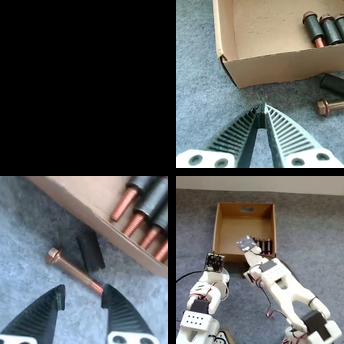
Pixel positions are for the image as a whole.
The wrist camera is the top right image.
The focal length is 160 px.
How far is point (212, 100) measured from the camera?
7.27 inches

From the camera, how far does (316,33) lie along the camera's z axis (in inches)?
7.40

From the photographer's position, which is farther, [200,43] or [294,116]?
[200,43]

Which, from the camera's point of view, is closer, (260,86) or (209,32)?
(260,86)

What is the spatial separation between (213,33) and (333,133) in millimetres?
199

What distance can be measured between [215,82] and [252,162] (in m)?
0.099

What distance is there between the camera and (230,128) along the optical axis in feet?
0.317

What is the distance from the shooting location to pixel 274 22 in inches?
8.80

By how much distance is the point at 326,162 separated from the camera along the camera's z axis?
2.69 inches

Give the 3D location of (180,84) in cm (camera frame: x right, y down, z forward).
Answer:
(-9.6, 0.1, 20.0)

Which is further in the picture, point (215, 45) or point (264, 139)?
point (215, 45)

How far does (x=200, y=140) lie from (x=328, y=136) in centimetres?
13.0

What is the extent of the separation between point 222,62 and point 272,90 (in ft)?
0.227

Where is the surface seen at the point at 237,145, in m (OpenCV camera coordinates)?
(-0.012, 0.032, 0.083)

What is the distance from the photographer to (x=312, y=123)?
0.526 ft

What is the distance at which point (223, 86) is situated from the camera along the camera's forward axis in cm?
19.1

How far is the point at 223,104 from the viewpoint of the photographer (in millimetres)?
181

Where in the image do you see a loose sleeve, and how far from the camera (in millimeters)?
[338,84], 161 millimeters
